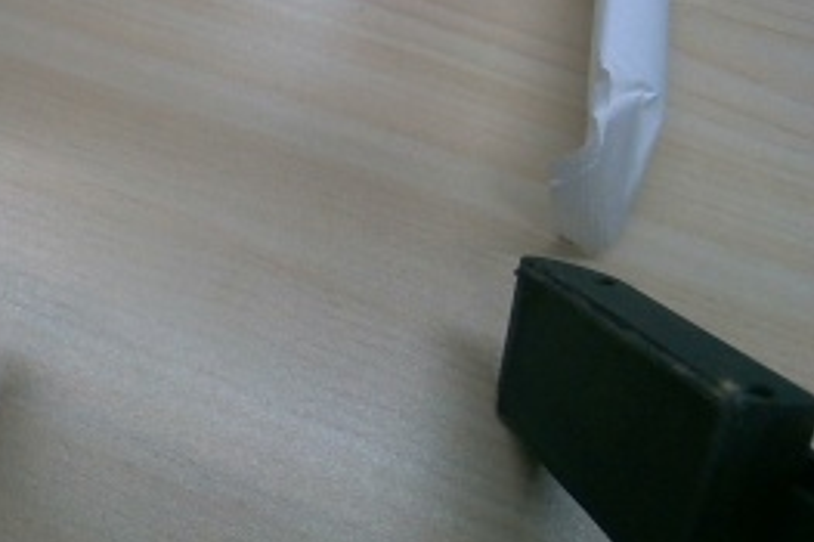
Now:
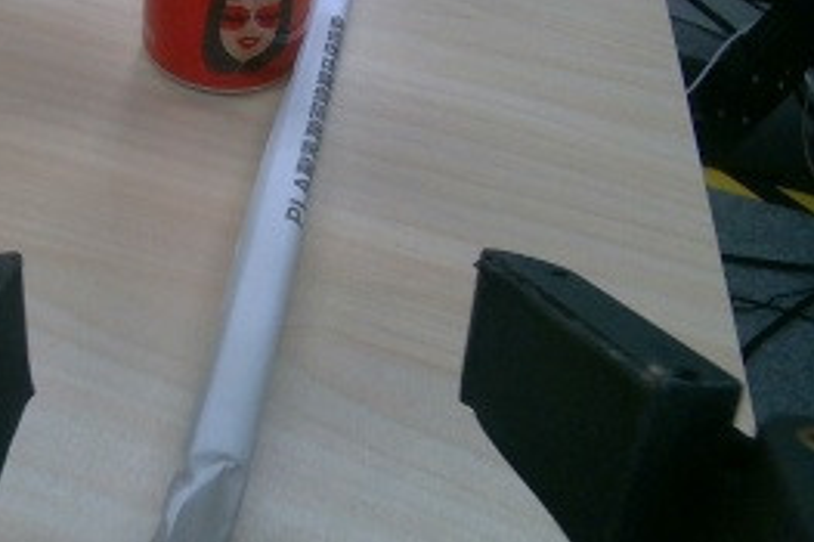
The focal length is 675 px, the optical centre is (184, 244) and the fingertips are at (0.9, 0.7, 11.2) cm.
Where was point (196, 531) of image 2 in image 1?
[617, 158]
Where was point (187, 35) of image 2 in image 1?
out of view
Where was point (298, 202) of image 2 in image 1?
out of view
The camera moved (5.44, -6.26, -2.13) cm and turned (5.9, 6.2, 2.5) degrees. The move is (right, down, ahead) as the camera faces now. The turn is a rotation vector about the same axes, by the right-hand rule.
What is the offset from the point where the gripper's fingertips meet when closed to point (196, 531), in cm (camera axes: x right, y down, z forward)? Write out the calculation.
Match in image 1: (617, 158)
Lens distortion: small
Corrected for the turn = (617, 158) rotated by (-5.9, -6.2, -2.5) degrees = (515, 215)
Shift in x = 515 - 196 = 319 px
Pixels from centre = 515 - 184 = 331 px
Depth = (focal length * move right - pixels from centre * move ahead) / shift = (675 * 5.44 - 331 * (-2.13)) / 319 = (3672 - (-705.03)) / 319 = 4377.03 / 319 = 13.7 cm
Right of the camera = (x - centre x) * depth / focal length = (196 - 184) * 13.7 / 675 = 0.2 cm
Down from the camera = (y - centre y) * depth / focal length = (531 - 244) * 13.7 / 675 = 5.8 cm
From the fingertips = (right, down, depth) - fingertips = (0.2, 5.8, 13.7) - (0.9, 0.7, 11.2) = (-0.7, 5.1, 2.5) cm
Between the fingers? no
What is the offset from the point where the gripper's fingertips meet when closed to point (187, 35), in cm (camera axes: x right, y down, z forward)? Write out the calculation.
Match in image 1: out of view, so can't triangulate
Depth by eye: about 21.5 cm
Right of the camera = (x - centre x) * depth / focal length = (187 - 184) * 21.5 / 675 = 0.1 cm
Down from the camera = (y - centre y) * depth / focal length = (35 - 244) * 21.5 / 675 = -6.7 cm
From the fingertips = (right, down, depth) - fingertips = (0.1, -6.7, 21.5) - (0.9, 0.7, 11.2) = (-0.8, -7.4, 10.3) cm
Between the fingers? no
